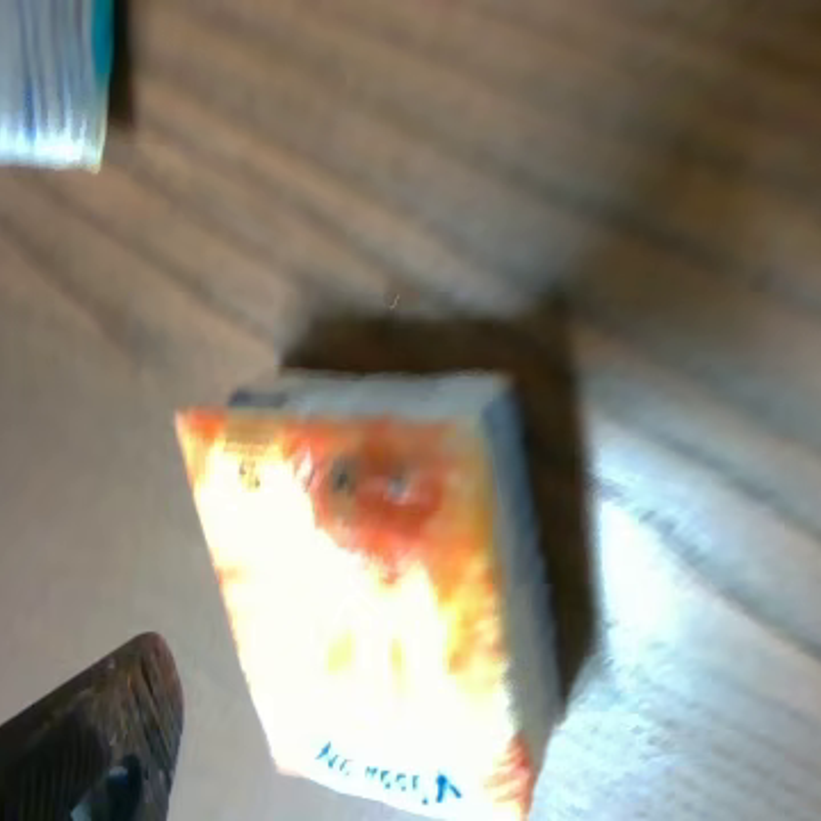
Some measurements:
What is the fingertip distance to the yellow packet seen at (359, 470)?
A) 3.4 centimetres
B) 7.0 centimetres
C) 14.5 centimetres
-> A
